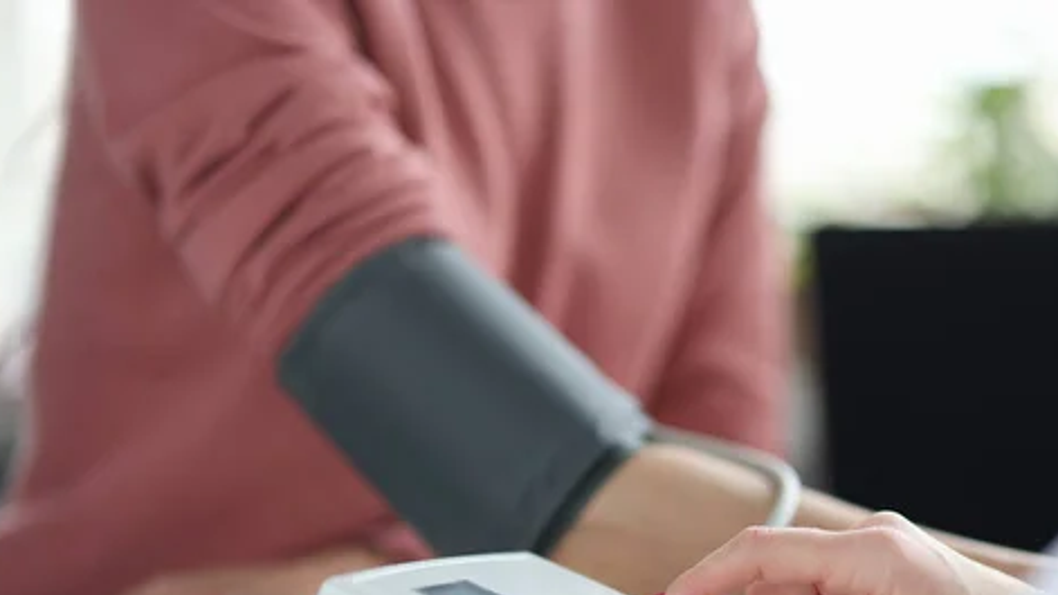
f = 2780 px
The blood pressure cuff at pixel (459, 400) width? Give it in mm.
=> Roughly 128 millimeters.
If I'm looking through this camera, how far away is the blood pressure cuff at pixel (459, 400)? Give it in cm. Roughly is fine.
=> Depth: 108 centimeters.
